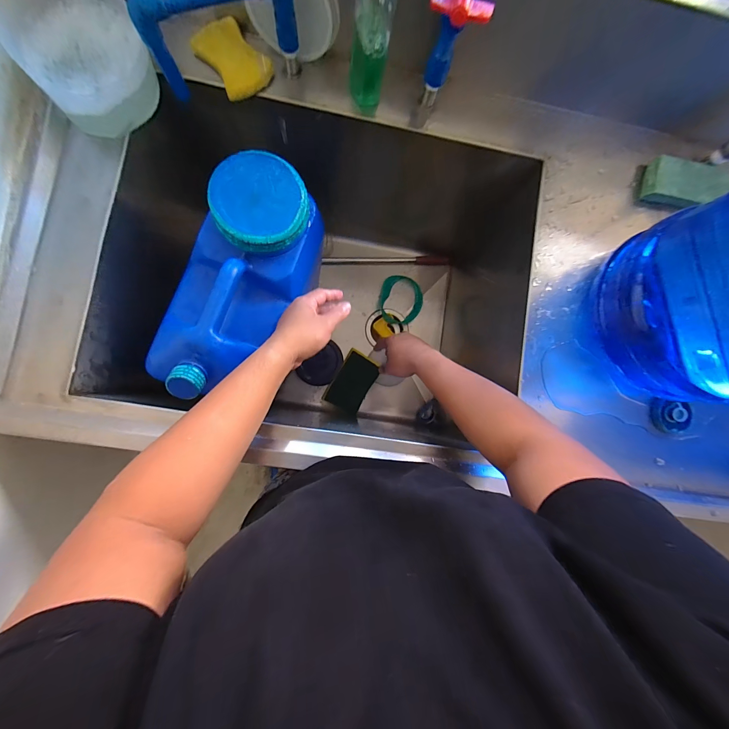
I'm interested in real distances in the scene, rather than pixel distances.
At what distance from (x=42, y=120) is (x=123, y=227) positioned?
0.475 ft

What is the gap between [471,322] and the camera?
0.809m

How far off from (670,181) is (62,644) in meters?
0.813

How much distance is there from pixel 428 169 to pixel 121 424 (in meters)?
0.894

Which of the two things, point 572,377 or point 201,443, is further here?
point 572,377

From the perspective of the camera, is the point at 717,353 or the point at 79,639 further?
the point at 717,353

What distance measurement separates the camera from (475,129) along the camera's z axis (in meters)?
0.506

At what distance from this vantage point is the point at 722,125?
1.576 ft

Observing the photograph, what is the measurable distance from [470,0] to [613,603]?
1.730 ft

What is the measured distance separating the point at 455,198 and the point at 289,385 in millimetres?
653

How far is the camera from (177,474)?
267mm

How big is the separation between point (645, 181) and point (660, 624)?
621 mm

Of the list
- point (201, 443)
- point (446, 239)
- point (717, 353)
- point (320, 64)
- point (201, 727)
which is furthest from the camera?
point (446, 239)

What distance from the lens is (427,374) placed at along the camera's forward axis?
18.34 inches

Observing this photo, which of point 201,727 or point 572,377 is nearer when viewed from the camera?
point 201,727

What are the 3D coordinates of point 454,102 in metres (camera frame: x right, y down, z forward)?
(0.138, -0.402, 0.485)

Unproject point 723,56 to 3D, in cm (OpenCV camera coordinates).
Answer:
(46.7, -40.2, 41.2)

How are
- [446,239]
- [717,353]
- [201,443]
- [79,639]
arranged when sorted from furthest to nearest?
[446,239], [717,353], [201,443], [79,639]

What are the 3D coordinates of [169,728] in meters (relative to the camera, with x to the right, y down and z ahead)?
(-0.076, 0.142, 0.123)

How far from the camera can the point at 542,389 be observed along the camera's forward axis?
1.537 ft

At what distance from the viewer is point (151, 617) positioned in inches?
7.34

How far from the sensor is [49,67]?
1.256 feet

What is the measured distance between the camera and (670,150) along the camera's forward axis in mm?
533
